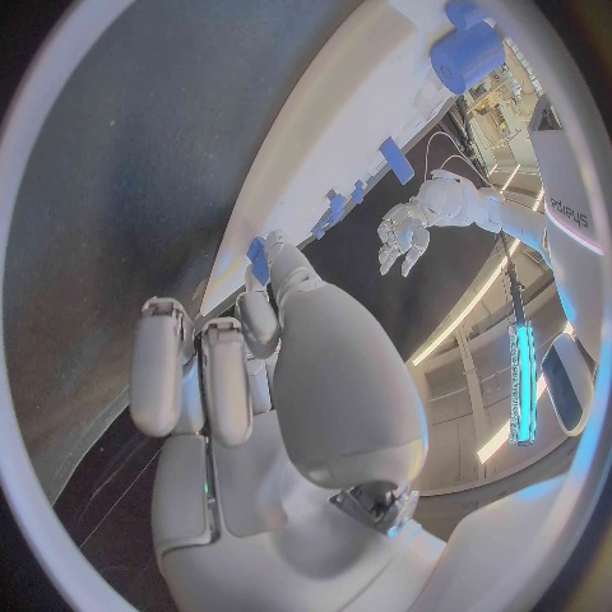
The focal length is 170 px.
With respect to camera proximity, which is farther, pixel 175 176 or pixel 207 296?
pixel 207 296

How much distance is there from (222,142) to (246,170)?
2.2 cm

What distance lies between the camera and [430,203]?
0.927ft

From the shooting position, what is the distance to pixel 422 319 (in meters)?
1.15

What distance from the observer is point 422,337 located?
1189 mm

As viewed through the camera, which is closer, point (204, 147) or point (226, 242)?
point (204, 147)

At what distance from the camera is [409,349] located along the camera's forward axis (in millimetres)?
1225

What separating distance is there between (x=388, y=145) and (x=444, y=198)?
0.28 meters

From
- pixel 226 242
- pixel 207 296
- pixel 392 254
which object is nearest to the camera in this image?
pixel 226 242

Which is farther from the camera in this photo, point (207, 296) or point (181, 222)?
point (207, 296)

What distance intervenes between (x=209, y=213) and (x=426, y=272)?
1409mm

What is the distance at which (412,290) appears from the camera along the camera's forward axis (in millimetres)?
1112

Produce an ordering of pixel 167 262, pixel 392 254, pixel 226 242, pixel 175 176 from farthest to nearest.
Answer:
pixel 392 254, pixel 226 242, pixel 167 262, pixel 175 176

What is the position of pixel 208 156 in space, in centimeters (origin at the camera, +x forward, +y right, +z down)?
(4.4, -3.0, -4.0)

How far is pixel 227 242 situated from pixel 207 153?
0.198 ft

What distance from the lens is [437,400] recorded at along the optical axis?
220.3 cm

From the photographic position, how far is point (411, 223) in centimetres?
32.9

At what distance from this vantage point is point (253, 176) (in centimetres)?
6.8

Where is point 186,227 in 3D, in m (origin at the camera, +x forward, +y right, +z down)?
(0.062, -0.049, -0.027)

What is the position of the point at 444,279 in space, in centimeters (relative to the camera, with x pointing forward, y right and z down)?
(105.7, 112.5, -16.1)

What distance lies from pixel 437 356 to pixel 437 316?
1.71m

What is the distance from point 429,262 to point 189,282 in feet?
4.64

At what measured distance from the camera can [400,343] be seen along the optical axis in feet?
3.99
